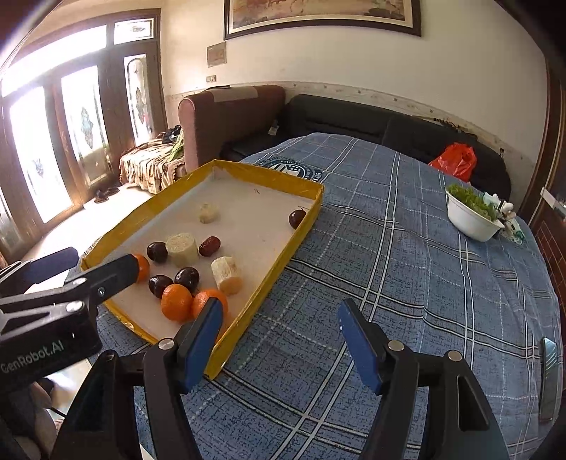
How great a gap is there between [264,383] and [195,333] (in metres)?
0.118

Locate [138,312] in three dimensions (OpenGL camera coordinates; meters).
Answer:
(-0.157, -0.075, -0.196)

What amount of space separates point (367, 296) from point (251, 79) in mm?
2322

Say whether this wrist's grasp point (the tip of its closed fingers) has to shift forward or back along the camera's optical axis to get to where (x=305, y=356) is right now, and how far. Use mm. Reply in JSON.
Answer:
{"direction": "forward", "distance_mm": 53}

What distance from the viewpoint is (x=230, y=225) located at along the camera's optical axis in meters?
0.315

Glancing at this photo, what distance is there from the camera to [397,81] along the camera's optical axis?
3.661 ft

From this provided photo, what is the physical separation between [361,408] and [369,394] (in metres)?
0.017

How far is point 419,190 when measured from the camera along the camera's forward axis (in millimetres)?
433

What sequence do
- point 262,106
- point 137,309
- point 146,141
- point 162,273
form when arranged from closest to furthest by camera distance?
point 137,309, point 162,273, point 262,106, point 146,141

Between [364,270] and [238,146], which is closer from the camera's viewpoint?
[364,270]

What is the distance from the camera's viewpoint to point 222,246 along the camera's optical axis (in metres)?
0.284

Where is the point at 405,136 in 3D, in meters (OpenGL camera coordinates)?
(0.863, 0.741, -1.180)

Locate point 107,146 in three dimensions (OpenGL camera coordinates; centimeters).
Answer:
(-232.7, 132.1, -201.4)

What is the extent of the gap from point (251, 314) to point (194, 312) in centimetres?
5.4

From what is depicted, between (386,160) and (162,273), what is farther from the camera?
(386,160)

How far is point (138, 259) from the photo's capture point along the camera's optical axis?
0.727ft

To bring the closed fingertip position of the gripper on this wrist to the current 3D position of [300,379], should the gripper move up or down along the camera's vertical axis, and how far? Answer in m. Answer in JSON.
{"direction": "down", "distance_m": 0.082}

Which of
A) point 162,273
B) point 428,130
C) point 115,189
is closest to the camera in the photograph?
point 162,273

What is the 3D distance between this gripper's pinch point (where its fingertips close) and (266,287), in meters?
0.081

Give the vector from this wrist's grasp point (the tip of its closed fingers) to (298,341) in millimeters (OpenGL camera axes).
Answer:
(17, -57, -66)

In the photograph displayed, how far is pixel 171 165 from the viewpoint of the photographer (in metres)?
1.491

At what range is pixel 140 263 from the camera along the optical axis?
0.222m

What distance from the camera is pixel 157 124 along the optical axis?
2.520 metres

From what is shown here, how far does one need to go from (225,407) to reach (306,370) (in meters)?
0.079

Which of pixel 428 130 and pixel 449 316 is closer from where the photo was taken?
pixel 449 316

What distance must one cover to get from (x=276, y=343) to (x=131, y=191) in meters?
2.627

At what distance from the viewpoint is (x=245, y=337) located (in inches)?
7.71
